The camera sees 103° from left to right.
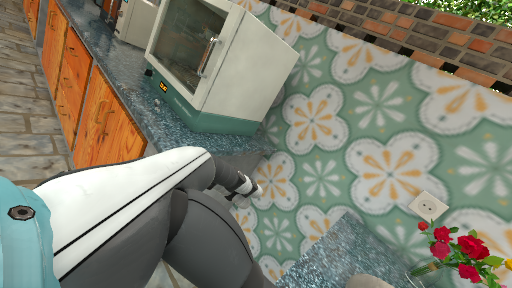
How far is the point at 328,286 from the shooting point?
0.477 m

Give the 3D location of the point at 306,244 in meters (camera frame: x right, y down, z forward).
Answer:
(0.246, 0.489, 1.003)

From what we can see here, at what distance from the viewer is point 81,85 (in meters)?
1.200

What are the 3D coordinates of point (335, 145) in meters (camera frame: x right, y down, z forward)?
(0.358, 0.007, 0.929)

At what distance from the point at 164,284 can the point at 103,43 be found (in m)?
1.327

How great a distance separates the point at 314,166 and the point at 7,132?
189.5 centimetres

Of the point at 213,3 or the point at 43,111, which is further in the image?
the point at 43,111

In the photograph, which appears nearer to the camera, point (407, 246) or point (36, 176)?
point (407, 246)

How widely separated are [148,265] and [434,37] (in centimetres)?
105.3

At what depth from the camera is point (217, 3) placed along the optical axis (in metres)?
0.674

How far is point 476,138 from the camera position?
66.5 cm

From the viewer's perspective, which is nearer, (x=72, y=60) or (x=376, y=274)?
(x=376, y=274)

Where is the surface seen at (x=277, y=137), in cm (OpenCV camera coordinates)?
(11.6, -3.5, 111.1)

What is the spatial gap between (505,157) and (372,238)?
0.477m

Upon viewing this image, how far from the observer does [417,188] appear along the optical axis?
0.753 m

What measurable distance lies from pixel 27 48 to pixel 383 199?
361.3 centimetres

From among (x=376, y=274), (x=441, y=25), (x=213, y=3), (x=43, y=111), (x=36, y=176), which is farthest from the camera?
(x=43, y=111)

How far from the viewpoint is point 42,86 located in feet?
6.121

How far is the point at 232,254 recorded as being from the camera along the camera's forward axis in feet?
0.271

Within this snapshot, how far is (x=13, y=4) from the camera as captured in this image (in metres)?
3.177

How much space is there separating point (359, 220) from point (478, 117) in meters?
0.534

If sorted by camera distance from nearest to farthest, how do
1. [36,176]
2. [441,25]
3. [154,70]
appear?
[441,25] → [154,70] → [36,176]

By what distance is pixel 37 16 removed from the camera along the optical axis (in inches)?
89.75
